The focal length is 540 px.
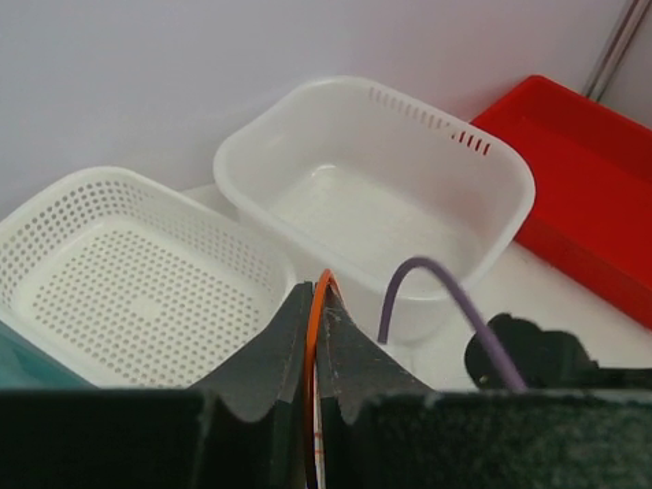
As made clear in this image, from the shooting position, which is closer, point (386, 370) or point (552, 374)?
point (386, 370)

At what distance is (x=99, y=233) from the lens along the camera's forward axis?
731 mm

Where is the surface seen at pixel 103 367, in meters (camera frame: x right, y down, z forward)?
(-0.256, 0.142, 0.615)

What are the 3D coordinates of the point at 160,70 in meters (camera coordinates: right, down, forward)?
(-0.199, -0.210, 0.639)

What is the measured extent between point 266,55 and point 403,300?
366 millimetres

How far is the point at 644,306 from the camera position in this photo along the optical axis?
665 mm

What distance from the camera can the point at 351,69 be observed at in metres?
0.75

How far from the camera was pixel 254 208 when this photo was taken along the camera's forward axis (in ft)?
1.93

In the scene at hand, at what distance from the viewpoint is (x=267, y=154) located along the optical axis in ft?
2.40

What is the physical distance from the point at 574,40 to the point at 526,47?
0.330 ft

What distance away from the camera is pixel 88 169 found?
0.70 m

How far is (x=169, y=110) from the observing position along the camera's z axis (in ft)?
2.25

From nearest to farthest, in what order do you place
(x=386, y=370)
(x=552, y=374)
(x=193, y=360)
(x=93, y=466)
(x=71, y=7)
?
(x=93, y=466)
(x=386, y=370)
(x=552, y=374)
(x=71, y=7)
(x=193, y=360)

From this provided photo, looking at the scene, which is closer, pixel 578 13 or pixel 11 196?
pixel 11 196

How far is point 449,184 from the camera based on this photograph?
0.74 m

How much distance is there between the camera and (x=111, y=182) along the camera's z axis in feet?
2.32

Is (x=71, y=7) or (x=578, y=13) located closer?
(x=71, y=7)

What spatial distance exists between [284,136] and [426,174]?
0.682 ft

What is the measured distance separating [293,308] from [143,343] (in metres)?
0.57

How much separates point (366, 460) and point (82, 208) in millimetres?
755

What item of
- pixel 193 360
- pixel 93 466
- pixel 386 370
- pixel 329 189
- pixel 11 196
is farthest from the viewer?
pixel 329 189

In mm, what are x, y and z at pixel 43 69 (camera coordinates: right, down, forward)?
(-314, -194, 583)
